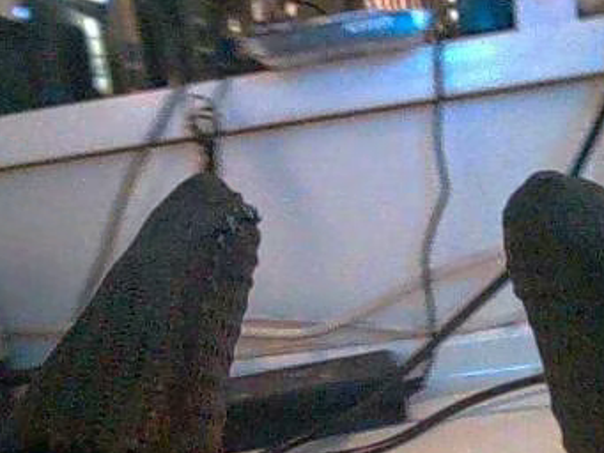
the surface at <537, 117> depth from viewpoint (centimetres)	46.7
camera depth of the surface at <537, 326> (centimetres)	9.7
depth of the surface at <6, 450> (centimetres)	6.4
the surface at <225, 114> observed depth (centimetres)	48.5
depth reading for the surface at <271, 390> (centimetres)	46.3
extra depth of the surface at <330, 27> over the surface at <128, 292> (centimetres)	35.4
